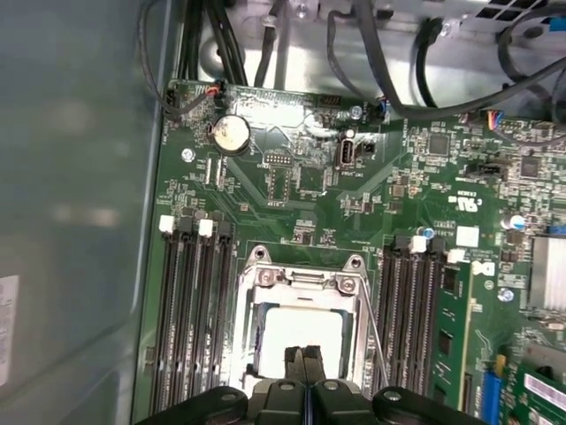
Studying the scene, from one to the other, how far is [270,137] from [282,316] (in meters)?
0.10

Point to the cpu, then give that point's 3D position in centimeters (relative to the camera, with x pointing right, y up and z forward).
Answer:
(301, 329), at (1.1, -6.3, 19.5)

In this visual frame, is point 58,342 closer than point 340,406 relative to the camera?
No

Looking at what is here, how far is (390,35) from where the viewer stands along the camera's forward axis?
0.735 feet

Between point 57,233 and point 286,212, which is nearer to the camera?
point 57,233

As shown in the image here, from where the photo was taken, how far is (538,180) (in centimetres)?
21.3

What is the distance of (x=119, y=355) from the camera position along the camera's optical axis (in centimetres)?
17.8

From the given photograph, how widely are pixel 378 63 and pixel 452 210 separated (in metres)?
0.10

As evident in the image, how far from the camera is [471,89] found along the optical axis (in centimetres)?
22.5

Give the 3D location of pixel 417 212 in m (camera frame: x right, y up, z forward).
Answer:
(0.081, 0.003, 0.209)

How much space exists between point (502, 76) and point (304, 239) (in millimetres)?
169

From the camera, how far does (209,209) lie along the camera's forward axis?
203 millimetres

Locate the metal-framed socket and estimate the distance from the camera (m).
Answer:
(262, 285), 0.197 m

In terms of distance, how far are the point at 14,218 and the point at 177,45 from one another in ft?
0.54

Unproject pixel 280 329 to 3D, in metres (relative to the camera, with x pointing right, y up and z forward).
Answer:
(-0.001, -0.062, 0.195)

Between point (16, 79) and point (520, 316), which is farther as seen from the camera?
point (520, 316)

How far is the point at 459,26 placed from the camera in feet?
0.74

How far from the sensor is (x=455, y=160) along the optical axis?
0.21 m

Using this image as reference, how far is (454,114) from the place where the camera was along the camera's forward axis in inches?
8.07
